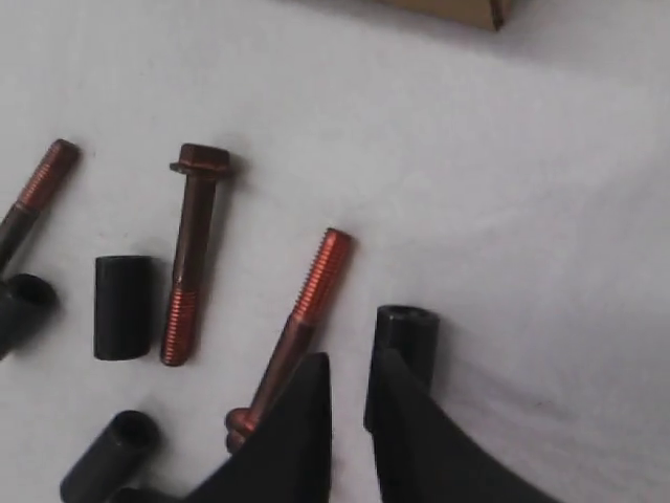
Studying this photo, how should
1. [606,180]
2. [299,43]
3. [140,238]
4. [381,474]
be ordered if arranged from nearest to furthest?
1. [381,474]
2. [606,180]
3. [299,43]
4. [140,238]

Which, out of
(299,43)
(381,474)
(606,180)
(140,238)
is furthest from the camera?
(140,238)

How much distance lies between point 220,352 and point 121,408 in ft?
0.153

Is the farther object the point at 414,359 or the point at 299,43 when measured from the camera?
the point at 299,43

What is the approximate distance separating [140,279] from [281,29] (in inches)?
3.76

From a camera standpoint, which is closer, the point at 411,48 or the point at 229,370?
the point at 411,48

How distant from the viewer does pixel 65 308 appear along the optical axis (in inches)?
7.68

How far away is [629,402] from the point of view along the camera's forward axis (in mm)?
134

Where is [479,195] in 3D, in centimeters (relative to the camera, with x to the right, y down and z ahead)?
(4.0, -0.9, 14.6)

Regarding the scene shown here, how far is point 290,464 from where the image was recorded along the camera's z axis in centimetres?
7.4

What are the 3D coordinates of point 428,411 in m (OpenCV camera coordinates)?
(0.015, 0.031, 0.087)

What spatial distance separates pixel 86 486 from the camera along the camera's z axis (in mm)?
172

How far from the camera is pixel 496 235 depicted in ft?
0.477

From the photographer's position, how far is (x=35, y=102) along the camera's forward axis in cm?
20.0

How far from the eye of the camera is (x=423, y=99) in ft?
0.494

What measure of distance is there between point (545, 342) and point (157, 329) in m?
0.128

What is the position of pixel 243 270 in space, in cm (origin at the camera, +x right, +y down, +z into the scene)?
(-3.2, 1.4, 17.1)

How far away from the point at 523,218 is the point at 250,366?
98 millimetres

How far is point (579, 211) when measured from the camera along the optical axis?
137 millimetres

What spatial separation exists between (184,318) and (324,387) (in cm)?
8.7

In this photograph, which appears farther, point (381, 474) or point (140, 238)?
point (140, 238)

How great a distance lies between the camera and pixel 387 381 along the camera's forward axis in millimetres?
97
